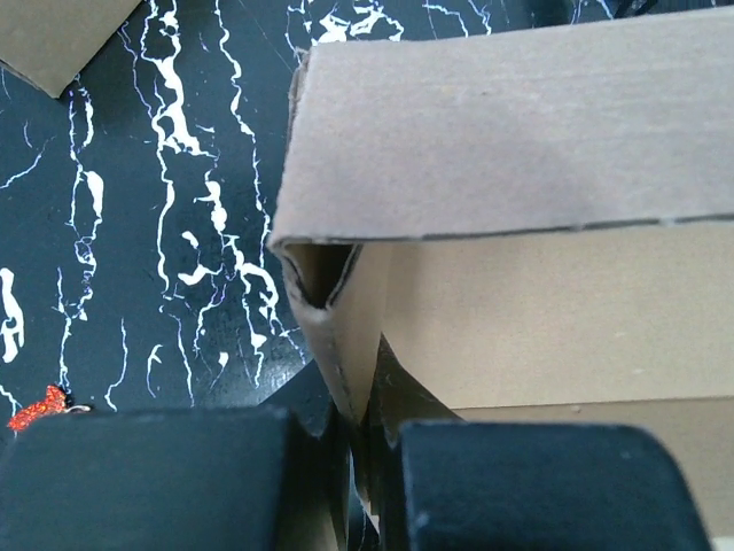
In the real scene, pixel <84, 276> and pixel <61, 94> are separated by 0.11 m, point to point.
The range offset of pixel <133, 398> beyond pixel <388, 381> is 0.15 m.
The z-distance from the camera to pixel <150, 529> is 0.03 m.
The vector from pixel <236, 24> to pixel <150, 529> has a length of 0.29 m.
Pixel <61, 94> is at a depth of 0.26 m.
In camera coordinates, pixel <247, 147> has a depth of 0.25 m.
